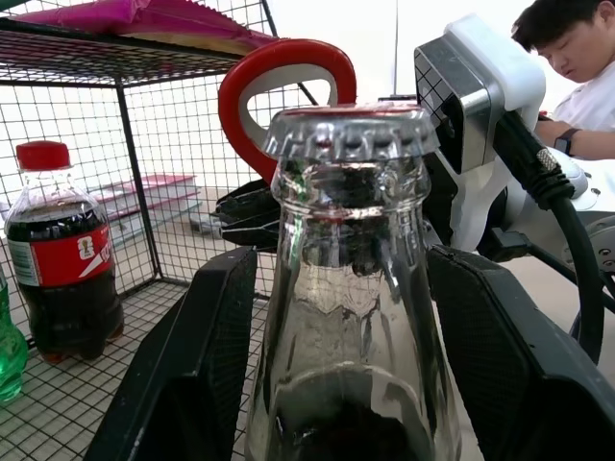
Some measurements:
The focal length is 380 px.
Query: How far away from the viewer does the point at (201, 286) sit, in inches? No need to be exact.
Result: Roughly 3 inches.
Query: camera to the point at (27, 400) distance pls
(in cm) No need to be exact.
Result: The depth is 25 centimeters.
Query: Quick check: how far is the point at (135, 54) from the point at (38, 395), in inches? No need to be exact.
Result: About 9 inches, straight-line.
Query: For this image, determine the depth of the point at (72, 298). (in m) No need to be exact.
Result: 0.28 meters, roughly.
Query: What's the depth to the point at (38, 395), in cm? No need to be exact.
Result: The depth is 25 centimeters.
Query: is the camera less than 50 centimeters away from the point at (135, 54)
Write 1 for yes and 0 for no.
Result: 1
